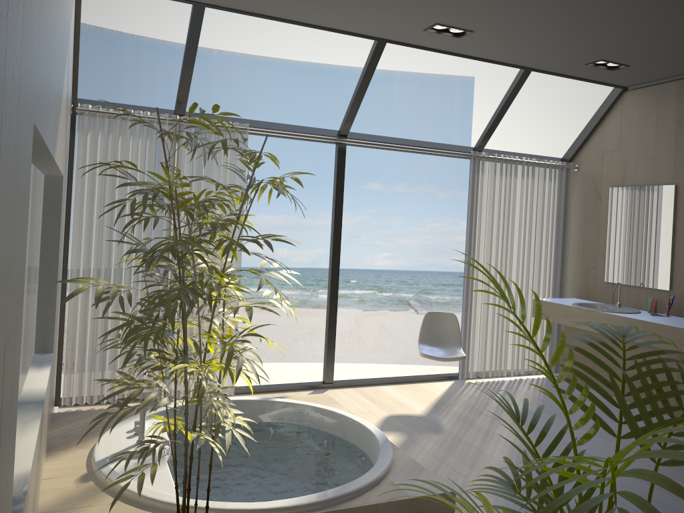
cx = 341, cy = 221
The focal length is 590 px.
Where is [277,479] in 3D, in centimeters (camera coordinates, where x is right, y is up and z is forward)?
(-34, -136, 310)

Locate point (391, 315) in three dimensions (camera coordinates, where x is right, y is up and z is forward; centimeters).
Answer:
(133, -253, 1582)

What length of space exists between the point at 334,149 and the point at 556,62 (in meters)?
11.1

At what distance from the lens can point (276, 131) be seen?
15.1ft

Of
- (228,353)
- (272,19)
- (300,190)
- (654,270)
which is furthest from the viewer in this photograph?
(300,190)

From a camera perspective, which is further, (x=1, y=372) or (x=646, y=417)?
(x=646, y=417)

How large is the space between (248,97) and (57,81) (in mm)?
13341

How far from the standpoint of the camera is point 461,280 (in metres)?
16.0

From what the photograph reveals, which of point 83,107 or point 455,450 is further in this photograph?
point 83,107

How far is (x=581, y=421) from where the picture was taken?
122 cm

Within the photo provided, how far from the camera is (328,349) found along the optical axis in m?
4.95

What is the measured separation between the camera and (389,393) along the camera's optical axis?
16.0 ft

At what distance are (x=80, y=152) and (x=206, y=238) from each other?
1.05 metres

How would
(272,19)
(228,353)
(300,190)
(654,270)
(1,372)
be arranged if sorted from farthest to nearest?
(300,190), (654,270), (272,19), (228,353), (1,372)

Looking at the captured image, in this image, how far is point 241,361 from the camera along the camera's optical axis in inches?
69.4

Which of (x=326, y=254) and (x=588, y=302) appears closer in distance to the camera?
(x=588, y=302)

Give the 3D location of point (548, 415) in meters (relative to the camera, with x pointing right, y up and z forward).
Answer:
(1.57, -1.49, 4.52)

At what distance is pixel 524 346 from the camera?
4.57ft

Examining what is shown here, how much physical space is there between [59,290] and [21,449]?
1.84 metres

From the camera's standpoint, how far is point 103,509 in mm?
2492

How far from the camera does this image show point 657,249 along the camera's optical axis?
4.96 metres

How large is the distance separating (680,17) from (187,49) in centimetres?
316

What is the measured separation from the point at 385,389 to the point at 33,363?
3.15 m
